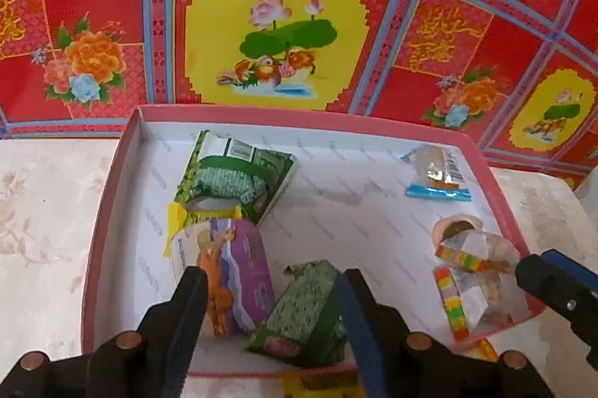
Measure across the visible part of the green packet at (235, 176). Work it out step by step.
True span ≈ 4.2 cm
Endpoints: (226, 209), (245, 143)
Apparent span = √((245 - 226)² + (209 - 143)²) = 69 px
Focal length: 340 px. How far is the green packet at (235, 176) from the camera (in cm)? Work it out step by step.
Distance = focal length · true span / apparent span = 340 · 4.2 / 69 = 20.7 cm
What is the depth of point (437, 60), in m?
0.215
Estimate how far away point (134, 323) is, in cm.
16.0
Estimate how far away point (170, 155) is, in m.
0.236
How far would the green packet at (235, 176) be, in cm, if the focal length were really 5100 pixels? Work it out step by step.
Distance = focal length · true span / apparent span = 5100 · 4.2 / 69 = 310.4 cm
